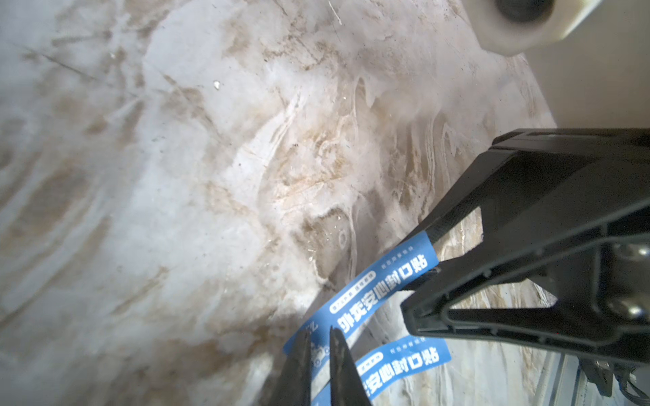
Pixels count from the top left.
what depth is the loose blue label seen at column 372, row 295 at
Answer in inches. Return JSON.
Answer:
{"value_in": 4.0}
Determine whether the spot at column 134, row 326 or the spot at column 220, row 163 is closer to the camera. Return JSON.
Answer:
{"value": "spot at column 134, row 326"}
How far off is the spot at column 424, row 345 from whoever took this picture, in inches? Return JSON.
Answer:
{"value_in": 4.1}
